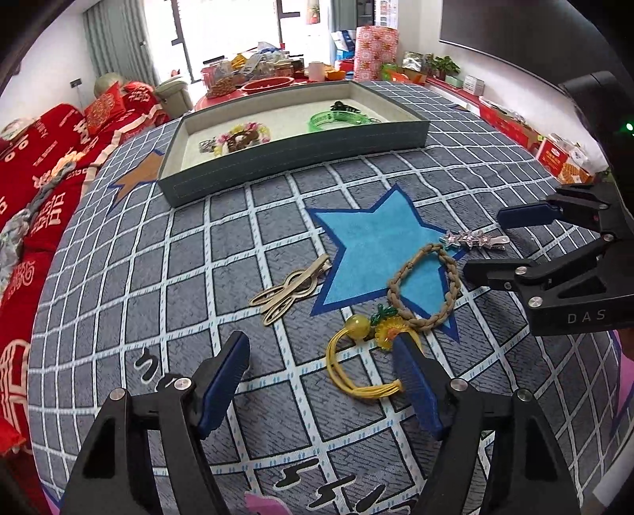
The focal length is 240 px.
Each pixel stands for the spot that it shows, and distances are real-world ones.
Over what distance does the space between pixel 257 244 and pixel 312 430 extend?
0.406 ft

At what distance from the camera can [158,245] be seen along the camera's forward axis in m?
0.175

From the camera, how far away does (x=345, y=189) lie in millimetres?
198

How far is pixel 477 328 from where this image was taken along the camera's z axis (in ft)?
0.412

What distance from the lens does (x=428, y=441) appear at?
3.66 inches

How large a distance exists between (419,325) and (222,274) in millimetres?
128

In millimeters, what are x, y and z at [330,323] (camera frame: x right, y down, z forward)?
(6, 29, 134)

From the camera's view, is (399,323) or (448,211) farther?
(448,211)

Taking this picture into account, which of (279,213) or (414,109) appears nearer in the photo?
(279,213)

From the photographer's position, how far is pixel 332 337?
12.7cm

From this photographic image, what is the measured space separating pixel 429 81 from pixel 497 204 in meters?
2.269

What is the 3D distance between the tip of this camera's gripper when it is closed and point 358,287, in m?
0.038

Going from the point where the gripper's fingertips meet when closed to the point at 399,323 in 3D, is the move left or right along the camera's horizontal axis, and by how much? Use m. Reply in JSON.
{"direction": "right", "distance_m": 0.043}

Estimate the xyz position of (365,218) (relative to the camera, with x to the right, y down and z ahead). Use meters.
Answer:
(0.034, -0.039, 0.177)

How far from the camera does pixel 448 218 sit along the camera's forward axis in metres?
0.177

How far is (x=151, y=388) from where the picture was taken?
0.366ft

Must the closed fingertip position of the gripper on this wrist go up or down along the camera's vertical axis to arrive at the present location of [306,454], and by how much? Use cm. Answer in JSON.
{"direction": "down", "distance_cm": 5.4}

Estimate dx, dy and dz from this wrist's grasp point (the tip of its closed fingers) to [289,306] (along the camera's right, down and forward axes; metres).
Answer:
(-0.017, -0.014, 0.009)

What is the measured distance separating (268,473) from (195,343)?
0.085m

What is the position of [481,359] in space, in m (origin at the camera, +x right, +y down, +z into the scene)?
(0.095, 0.052, 0.114)

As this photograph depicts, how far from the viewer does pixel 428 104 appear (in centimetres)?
35.2

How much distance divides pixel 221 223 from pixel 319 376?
0.138 metres

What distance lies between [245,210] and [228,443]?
0.166 meters

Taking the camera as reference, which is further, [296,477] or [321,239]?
[321,239]

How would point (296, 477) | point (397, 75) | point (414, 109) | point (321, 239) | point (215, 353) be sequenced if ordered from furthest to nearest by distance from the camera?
1. point (397, 75)
2. point (414, 109)
3. point (321, 239)
4. point (215, 353)
5. point (296, 477)

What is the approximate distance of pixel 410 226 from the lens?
172 millimetres

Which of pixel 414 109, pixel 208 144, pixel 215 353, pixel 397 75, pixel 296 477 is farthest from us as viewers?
pixel 397 75
